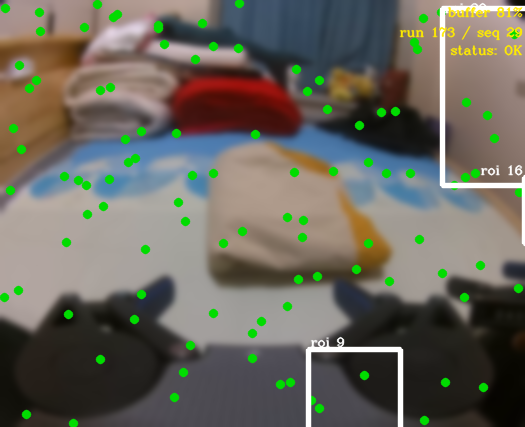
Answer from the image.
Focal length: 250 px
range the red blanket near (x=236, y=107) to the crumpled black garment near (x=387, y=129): 31.0 in
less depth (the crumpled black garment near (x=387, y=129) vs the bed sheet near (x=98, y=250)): the bed sheet
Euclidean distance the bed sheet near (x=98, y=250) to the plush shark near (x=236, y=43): 43.8 in
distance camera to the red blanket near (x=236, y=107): 37.8 in
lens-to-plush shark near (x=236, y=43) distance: 38.3 in
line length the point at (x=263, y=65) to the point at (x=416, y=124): 34.3 in
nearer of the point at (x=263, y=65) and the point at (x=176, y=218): the point at (x=176, y=218)
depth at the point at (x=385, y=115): 43.8 in
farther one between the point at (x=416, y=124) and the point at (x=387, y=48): the point at (x=387, y=48)
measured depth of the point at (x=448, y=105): 47.4 in
